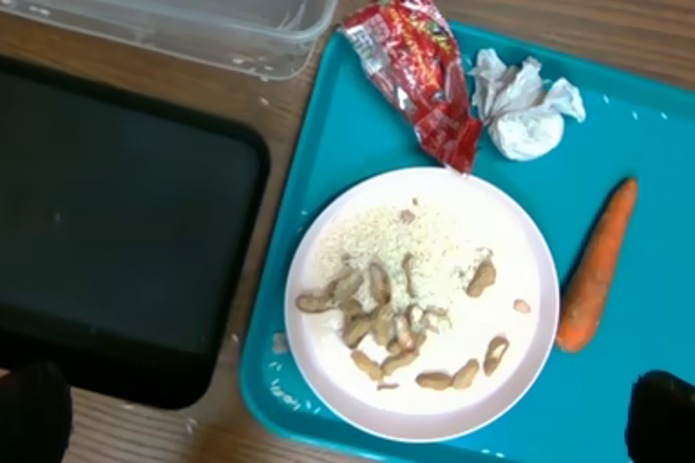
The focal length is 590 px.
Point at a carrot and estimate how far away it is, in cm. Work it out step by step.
Pixel: (589, 266)
Edges: (566, 351), (623, 179)
Span in the image = √((623 − 566)² + (351 − 179)²) = 181 px
Real span ≈ 12.7 cm
Depth = focal length × real span ÷ span in the image = 590 × 12.7 ÷ 181 = 41.4 cm
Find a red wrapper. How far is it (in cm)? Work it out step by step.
Pixel: (417, 73)
Edges: (377, 0), (473, 157)
Span in the image = √((473 − 377)² + (157 − 0)²) = 184 px
Real span ≈ 12.0 cm
Depth = focal length × real span ÷ span in the image = 590 × 12.0 ÷ 184 = 38.5 cm
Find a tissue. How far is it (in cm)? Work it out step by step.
Pixel: (527, 111)
Edges: (476, 58), (559, 141)
Span in the image = √((559 − 476)² + (141 − 58)²) = 117 px
Real span ≈ 7.9 cm
Depth = focal length × real span ÷ span in the image = 590 × 7.9 ÷ 117 = 39.8 cm
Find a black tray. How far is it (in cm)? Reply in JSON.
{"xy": [24, 203], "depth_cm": 39.4}
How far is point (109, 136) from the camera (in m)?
0.397
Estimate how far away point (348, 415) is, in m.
0.392
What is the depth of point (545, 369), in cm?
42.2
